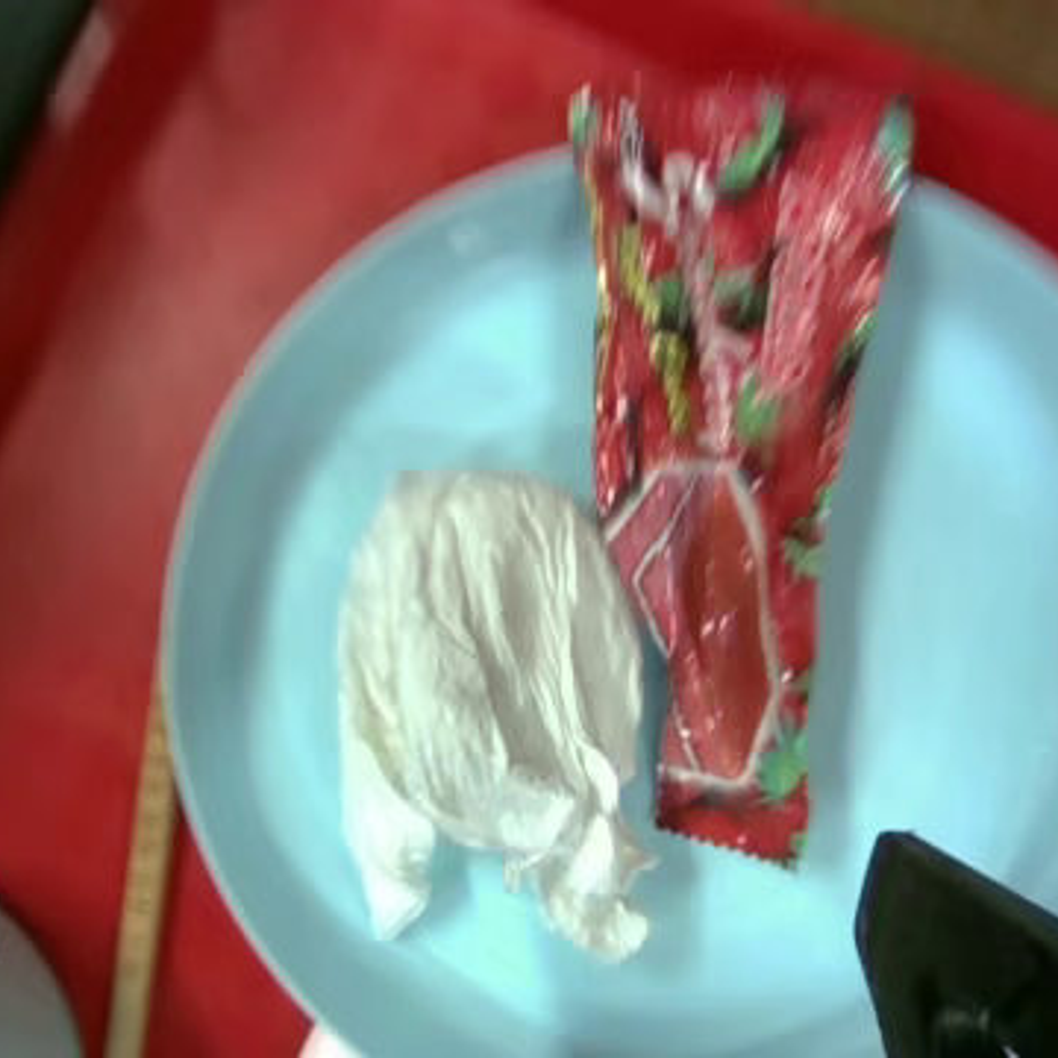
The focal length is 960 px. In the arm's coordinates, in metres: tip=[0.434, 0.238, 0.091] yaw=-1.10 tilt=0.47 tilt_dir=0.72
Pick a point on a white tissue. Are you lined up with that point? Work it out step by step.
White tissue: at (486, 627)
Going straight down, the gripper lands at: (473, 744)
Gap right in the image: about 0.002 m
Gap up in the image: about 0.020 m
Image right, in the arm's axes = (cos(yaw), sin(yaw)) = (cos(-1.10), sin(-1.10)) = (0.454, -0.891)
Image up, in the arm's axes = (-sin(yaw), cos(yaw)) = (0.891, 0.454)
Move = gap right * image right + gap up * image up = 0.002 * (0.454, -0.891) + 0.020 * (0.891, 0.454) = (0.019, 0.007) m
Goal = tip + move = (0.434, 0.238) + (0.019, 0.007) = (0.453, 0.245) m
Distance to move = sqrt(0.019^2 + 0.007^2) = 0.02025 m
Lined up (within 0.02 m)? 0.02025 >= 0.02, so no
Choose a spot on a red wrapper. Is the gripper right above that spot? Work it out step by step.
Red wrapper: at (742, 177)
Going straight down, the gripper lands at: (473, 744)
Gap right in the image: about 0.044 m
Gap up in the image: about 0.094 m
Image right, in the arm's axes = (cos(yaw), sin(yaw)) = (cos(-1.10), sin(-1.10)) = (0.454, -0.891)
Image up, in the arm's axes = (-sin(yaw), cos(yaw)) = (0.891, 0.454)
Move = gap right * image right + gap up * image up = 0.044 * (0.454, -0.891) + 0.094 * (0.891, 0.454) = (0.104, 0.003) m
Goal = tip + move = (0.434, 0.238) + (0.104, 0.003) = (0.538, 0.241) m
Distance to move = sqrt(0.104^2 + 0.003^2) = 0.104 m
Lined up (within 0.02 m)? 0.104 >= 0.02, so no
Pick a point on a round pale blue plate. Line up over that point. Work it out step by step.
Round pale blue plate: at (1030, 715)
Going straight down, the gripper lands at: (473, 744)
Gap right in the image: about 0.096 m
Gap up in the image: about 0.005 m
Image right, in the arm's axes = (cos(yaw), sin(yaw)) = (cos(-1.10), sin(-1.10)) = (0.454, -0.891)
Image up, in the arm's axes = (-sin(yaw), cos(yaw)) = (0.891, 0.454)
Move = gap right * image right + gap up * image up = 0.096 * (0.454, -0.891) + 0.005 * (0.891, 0.454) = (0.048, -0.083) m
Goal = tip + move = (0.434, 0.238) + (0.048, -0.083) = (0.482, 0.155) m
Distance to move = sqrt(0.048^2 + (-0.083)^2) = 0.096 m
Already lined up (within 0.02 m)? 0.096 >= 0.02, so no
